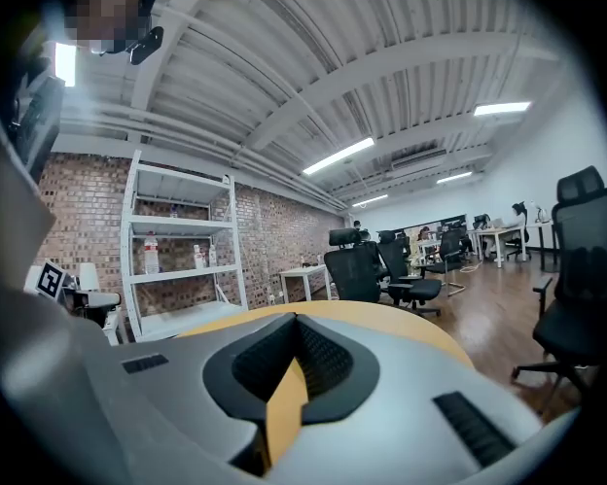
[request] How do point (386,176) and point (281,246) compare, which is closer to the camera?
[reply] Point (386,176) and point (281,246) differ in depth, and the closer of them is point (281,246).
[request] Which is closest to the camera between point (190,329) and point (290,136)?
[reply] Point (190,329) and point (290,136) differ in depth, and the closer of them is point (190,329).
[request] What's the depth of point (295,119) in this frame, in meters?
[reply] Point (295,119) appears at a camera distance of 1.4 metres.
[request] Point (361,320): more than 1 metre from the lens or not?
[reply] No
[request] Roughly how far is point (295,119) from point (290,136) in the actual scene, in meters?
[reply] The distance from point (295,119) to point (290,136) is 0.7 metres.
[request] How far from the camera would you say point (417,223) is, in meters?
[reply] The camera sees point (417,223) at a depth of 3.5 metres.
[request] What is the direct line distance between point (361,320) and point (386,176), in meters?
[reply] The distance from point (361,320) to point (386,176) is 3.7 metres.
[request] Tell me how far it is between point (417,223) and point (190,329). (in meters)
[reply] The estimated distance from point (190,329) to point (417,223) is 5.0 metres.
